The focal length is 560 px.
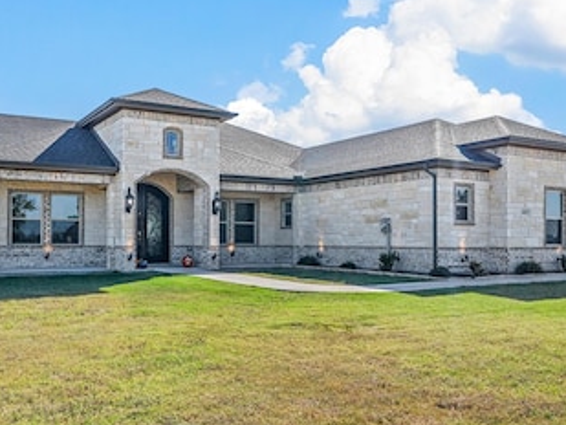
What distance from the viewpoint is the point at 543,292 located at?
14.5m

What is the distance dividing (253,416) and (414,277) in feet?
44.1

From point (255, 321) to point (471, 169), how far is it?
12.1 metres

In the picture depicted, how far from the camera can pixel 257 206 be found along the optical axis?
72.1ft

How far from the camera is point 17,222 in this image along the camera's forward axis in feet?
54.6

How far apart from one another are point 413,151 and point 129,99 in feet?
31.2

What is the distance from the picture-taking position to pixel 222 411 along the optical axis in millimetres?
4705

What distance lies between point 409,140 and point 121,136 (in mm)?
10211

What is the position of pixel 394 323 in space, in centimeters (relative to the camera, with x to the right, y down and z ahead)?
(168, 175, 939)

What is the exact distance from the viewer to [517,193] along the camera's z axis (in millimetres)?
19495

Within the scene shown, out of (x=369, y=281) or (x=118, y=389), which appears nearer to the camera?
(x=118, y=389)

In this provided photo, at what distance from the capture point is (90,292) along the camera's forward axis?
39.4 feet

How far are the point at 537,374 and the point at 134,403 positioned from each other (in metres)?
4.21

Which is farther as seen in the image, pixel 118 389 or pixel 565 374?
pixel 565 374

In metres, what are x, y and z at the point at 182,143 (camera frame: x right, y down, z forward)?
(-3.36, -2.27, 18.14)

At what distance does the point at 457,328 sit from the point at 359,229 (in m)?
11.4

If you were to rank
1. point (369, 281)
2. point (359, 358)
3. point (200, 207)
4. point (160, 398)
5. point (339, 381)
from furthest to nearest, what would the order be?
point (200, 207), point (369, 281), point (359, 358), point (339, 381), point (160, 398)

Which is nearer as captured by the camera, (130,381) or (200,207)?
(130,381)

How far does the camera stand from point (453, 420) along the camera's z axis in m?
4.87

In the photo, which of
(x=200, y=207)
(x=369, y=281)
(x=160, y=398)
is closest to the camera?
(x=160, y=398)

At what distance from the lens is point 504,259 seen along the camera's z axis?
63.6 feet

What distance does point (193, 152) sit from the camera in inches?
723

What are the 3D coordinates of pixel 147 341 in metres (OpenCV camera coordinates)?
(-1.78, 1.68, 7.09)
